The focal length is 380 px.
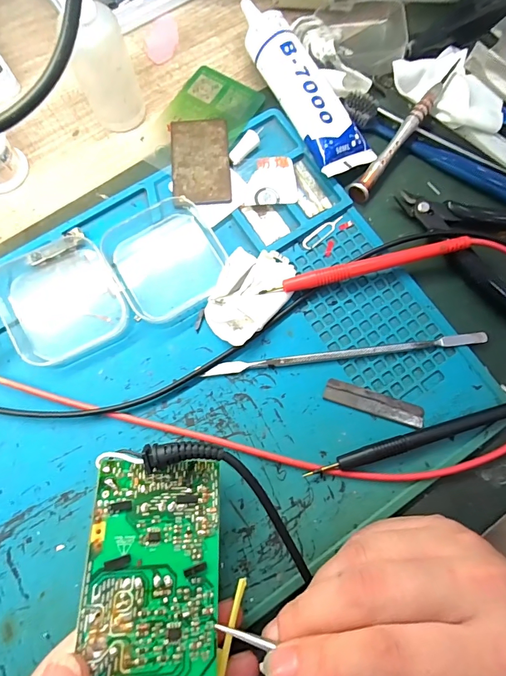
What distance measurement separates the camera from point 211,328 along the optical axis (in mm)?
224

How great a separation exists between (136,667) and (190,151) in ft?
0.884

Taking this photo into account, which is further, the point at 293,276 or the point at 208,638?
the point at 293,276

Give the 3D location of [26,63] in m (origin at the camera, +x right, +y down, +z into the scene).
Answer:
(-0.163, -0.197, 0.272)

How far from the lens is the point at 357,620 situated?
0.471ft

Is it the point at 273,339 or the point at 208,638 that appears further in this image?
the point at 273,339

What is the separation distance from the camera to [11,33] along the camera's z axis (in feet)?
0.915

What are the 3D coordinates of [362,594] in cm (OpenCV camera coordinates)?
(4.2, 9.9, 14.5)

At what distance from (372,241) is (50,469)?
233 millimetres

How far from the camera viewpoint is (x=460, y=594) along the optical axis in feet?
0.458

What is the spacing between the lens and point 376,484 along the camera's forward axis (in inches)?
8.19

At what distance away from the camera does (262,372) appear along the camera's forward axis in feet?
0.729

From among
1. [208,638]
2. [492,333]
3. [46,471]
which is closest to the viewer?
[208,638]

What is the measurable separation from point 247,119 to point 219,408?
0.626ft

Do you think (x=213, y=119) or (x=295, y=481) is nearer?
(x=295, y=481)

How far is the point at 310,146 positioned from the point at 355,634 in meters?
0.257

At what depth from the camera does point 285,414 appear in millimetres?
217

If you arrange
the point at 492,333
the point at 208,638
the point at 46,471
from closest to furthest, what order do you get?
the point at 208,638 → the point at 46,471 → the point at 492,333

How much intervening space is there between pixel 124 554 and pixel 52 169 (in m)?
0.241

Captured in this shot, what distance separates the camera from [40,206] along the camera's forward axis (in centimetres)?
24.9

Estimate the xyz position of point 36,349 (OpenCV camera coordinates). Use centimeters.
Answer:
(-12.5, 0.7, 21.9)

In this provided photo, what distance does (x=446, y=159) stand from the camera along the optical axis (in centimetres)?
25.2

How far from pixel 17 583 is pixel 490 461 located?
263 millimetres
